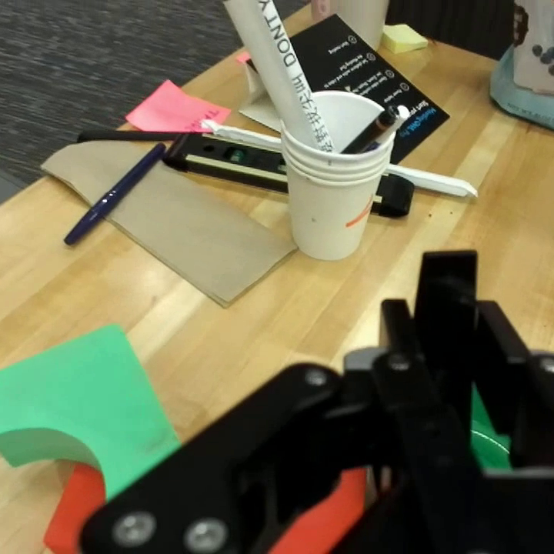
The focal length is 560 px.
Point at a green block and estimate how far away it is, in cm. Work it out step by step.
Position in the image: (81, 392)
Opposite edges: (4, 458), (151, 384)
Size in pixels = √((151 − 4)² + (458 − 384)²) = 165 px
Physical size ≈ 8.0 cm
Distance = focal length × physical size / size in pixels = 560 × 8.0 / 165 = 27.2 cm
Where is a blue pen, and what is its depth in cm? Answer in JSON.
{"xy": [116, 195], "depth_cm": 48.2}
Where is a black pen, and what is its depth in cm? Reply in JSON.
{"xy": [379, 128], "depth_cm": 34.5}
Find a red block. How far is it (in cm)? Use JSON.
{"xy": [74, 507], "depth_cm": 28.1}
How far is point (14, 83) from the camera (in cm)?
258.4
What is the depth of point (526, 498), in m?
0.09
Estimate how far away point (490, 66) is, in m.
0.71
